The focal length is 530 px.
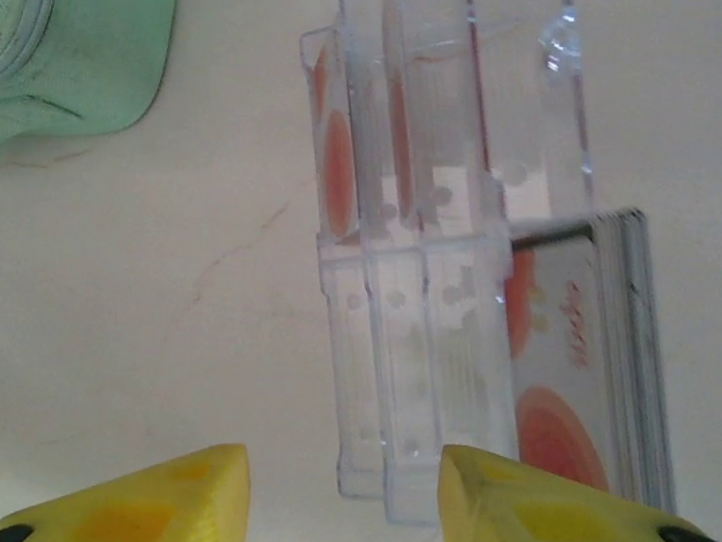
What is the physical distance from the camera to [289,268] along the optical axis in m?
0.257

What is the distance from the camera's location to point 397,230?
24.4cm

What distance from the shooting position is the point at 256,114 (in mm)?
263

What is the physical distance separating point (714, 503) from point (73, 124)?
1.097 ft

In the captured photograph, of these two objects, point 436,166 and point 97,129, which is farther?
point 97,129

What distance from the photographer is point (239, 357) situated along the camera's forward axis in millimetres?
263

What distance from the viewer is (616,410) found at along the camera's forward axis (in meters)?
0.113

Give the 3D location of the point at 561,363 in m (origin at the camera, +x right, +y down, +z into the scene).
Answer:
(0.049, 0.023, 0.131)

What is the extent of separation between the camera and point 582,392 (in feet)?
0.399

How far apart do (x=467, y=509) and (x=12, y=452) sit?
1.060ft

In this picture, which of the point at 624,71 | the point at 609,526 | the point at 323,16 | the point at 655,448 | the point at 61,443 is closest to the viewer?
the point at 609,526

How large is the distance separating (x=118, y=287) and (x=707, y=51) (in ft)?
0.963

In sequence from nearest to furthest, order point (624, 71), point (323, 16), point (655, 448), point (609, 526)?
point (609, 526) < point (655, 448) < point (624, 71) < point (323, 16)

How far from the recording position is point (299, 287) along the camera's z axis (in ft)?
0.840

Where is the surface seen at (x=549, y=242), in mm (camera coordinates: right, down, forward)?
(47, -7, 133)

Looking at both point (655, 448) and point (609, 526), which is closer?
point (609, 526)

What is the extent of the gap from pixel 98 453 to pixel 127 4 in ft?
0.760

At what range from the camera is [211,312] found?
267mm

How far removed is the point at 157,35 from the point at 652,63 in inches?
8.91

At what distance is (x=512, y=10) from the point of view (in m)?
0.234

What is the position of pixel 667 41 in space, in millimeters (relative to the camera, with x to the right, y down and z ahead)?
(124, -93, 219)

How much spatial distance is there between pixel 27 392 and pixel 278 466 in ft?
0.530

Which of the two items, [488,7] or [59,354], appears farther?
[59,354]
